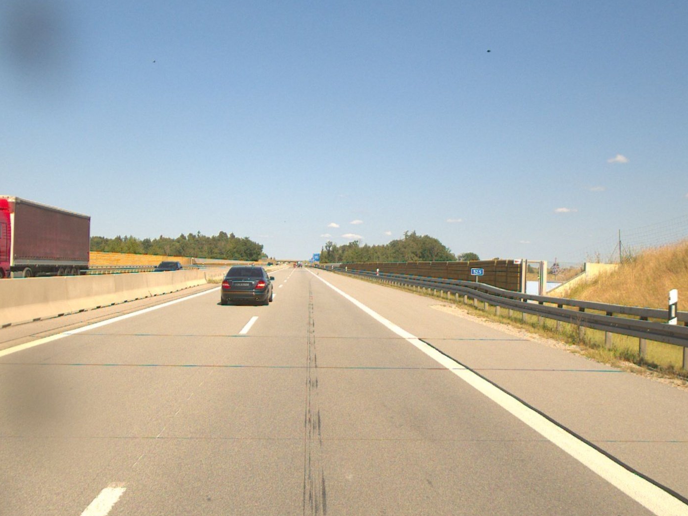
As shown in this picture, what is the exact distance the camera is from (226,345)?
14576 mm

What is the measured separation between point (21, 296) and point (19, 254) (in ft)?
62.7

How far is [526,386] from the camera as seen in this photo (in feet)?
33.6

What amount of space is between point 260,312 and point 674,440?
18.2m

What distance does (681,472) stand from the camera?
606 centimetres

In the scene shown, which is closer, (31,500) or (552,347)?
(31,500)

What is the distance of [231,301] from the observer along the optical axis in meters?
27.4

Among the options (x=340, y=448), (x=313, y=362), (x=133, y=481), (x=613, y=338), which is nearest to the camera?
(x=133, y=481)

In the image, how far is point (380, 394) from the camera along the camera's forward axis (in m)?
9.40

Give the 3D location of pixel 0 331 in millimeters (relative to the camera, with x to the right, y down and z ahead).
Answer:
(-7015, 1430, 16219)

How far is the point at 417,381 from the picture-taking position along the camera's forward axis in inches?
414

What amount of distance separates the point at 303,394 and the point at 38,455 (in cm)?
372

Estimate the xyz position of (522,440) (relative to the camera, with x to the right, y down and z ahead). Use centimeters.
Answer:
(156, 152, 703)

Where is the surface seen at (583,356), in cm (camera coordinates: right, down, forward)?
(406, 160, 1371)

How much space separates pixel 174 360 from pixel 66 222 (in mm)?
33797

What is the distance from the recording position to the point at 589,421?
800 centimetres

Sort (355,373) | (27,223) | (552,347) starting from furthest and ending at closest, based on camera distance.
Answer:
(27,223) → (552,347) → (355,373)

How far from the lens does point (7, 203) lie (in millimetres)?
35672

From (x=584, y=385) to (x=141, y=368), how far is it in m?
6.07

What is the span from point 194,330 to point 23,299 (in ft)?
14.3

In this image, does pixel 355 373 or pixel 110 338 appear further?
pixel 110 338

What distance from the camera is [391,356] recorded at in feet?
43.5

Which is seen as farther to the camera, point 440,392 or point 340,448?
point 440,392
